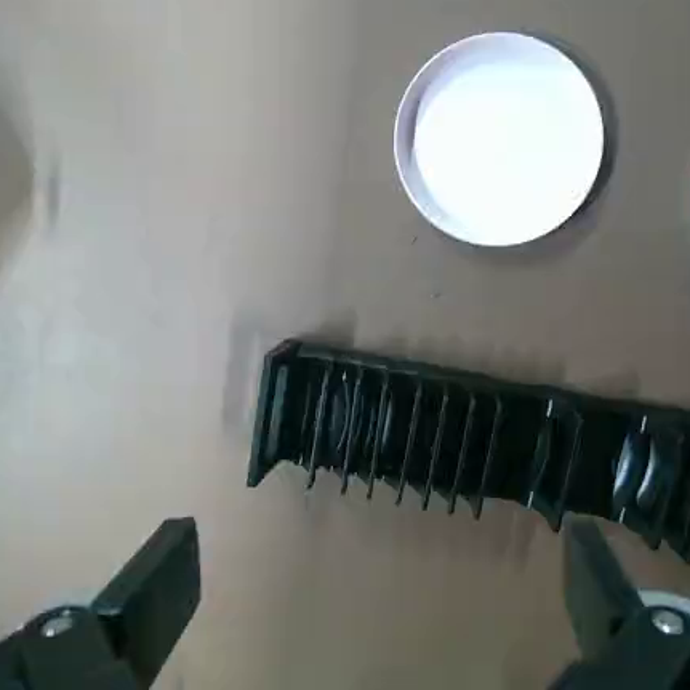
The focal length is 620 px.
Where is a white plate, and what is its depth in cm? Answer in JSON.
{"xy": [498, 133], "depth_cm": 56.7}
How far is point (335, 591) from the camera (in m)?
0.63
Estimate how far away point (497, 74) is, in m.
0.56
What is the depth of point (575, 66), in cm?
54.8
